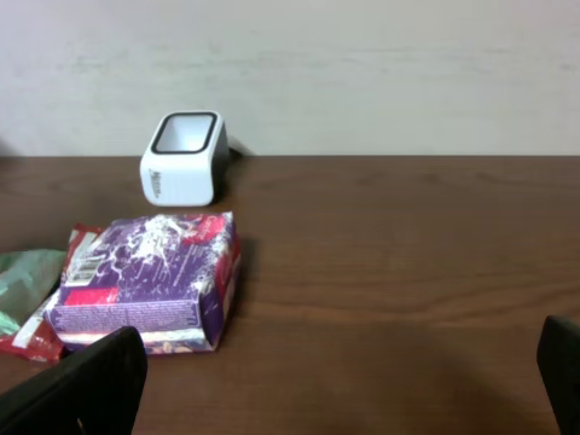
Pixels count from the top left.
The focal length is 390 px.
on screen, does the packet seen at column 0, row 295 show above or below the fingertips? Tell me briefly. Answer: The packet seen at column 0, row 295 appears above the fingertips in the picture.
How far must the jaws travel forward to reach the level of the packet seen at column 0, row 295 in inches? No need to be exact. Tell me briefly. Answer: 7 in forward.
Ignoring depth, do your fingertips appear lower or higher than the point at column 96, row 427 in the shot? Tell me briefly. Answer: The fingertips are higher in the shot.
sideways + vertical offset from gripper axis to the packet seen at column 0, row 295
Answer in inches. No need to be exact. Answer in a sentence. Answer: Move 10 in left and 4 in down.
